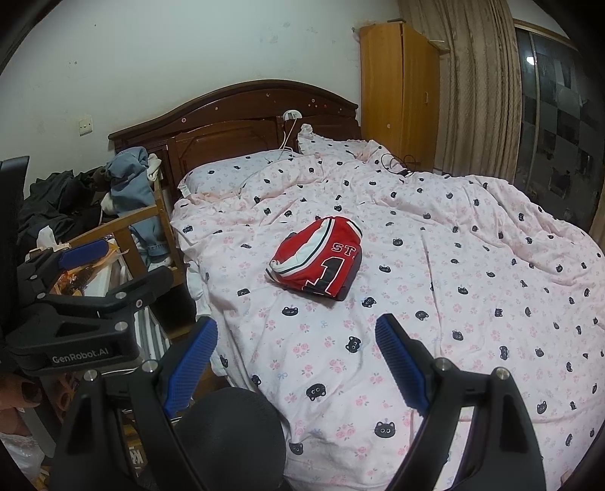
From the look of it, pixel (440, 347) is 356 mm from the camera.
As the crow flies, pixel (440, 347) to pixel (188, 123) is 1413 mm.
Pixel (314, 258) appears at a camera distance of 499 mm.
